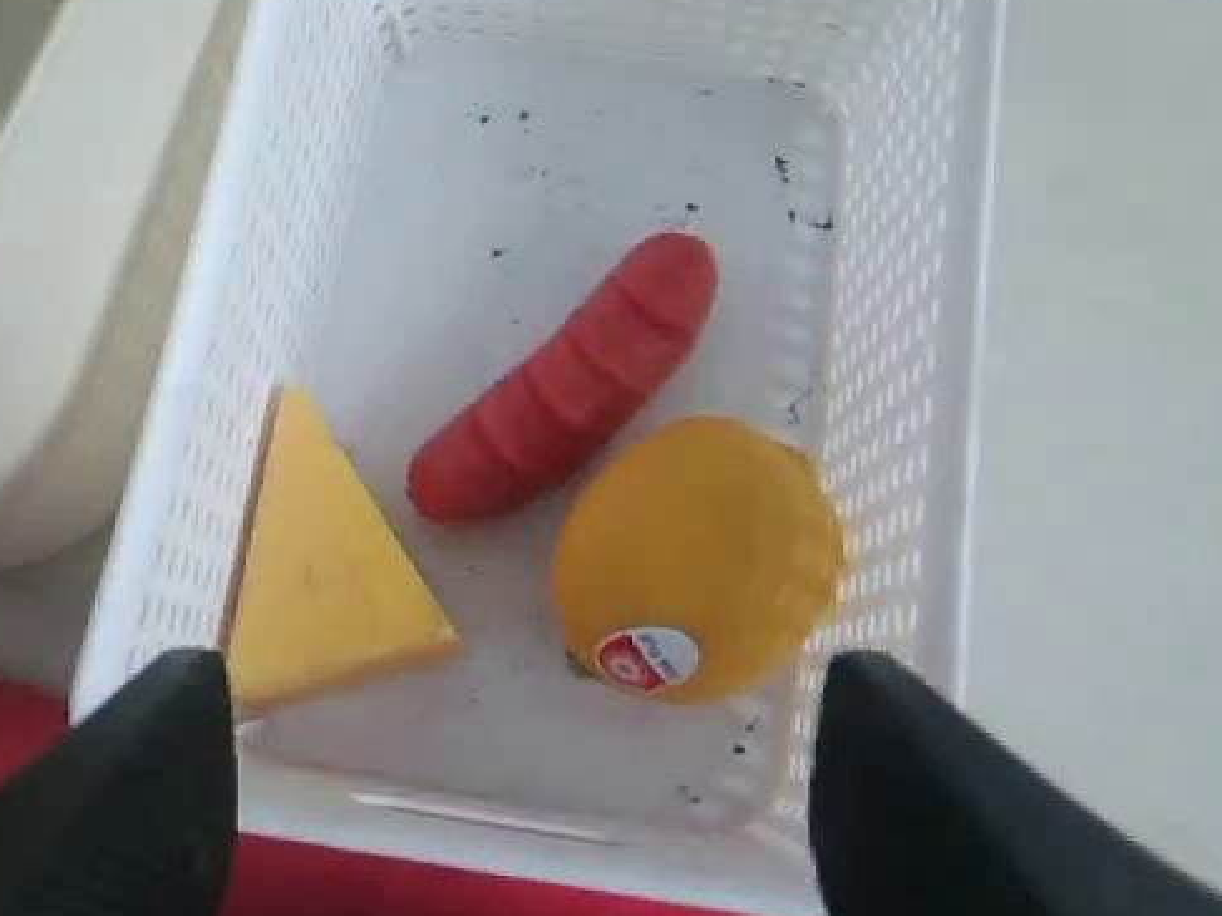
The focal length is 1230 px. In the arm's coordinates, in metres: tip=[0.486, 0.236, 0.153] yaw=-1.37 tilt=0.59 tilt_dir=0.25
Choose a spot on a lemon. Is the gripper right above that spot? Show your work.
Lemon: pixel (701, 558)
Spot straight below the gripper: (529, 712)
Offset right in the picture ~ 0.034 m
Offset up in the picture ~ 0.031 m
Picture right, in the arm's axes = (cos(yaw), sin(yaw)) = (cos(-1.37), sin(-1.37)) = (0.199, -0.980)
Picture up, in the arm's axes = (-sin(yaw), cos(yaw)) = (0.980, 0.199)
Move = offset right * picture right + offset up * picture up = 0.034 * (0.199, -0.980) + 0.031 * (0.980, 0.199) = (0.037, -0.027) m
Target = tip + move = (0.486, 0.236) + (0.037, -0.027) = (0.523, 0.209) m
Distance to move = sqrt(0.037**2 + (-0.027)**2) = 0.046 m
Lined up (within 0.02 m)? 0.046 >= 0.02, so no
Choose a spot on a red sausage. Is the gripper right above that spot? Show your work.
Red sausage: pixel (538, 425)
Spot straight below the gripper: (529, 712)
Offset right in the picture ~ 0.002 m
Offset up in the picture ~ 0.063 m
Picture right, in the arm's axes = (cos(yaw), sin(yaw)) = (cos(-1.37), sin(-1.37)) = (0.199, -0.980)
Picture up, in the arm's axes = (-sin(yaw), cos(yaw)) = (0.980, 0.199)
Move = offset right * picture right + offset up * picture up = 0.002 * (0.199, -0.980) + 0.063 * (0.980, 0.199) = (0.062, 0.011) m
Target = tip + move = (0.486, 0.236) + (0.062, 0.011) = (0.548, 0.247) m
Distance to move = sqrt(0.062**2 + 0.011**2) = 0.063 m
Lined up (within 0.02 m)? 0.063 >= 0.02, so no
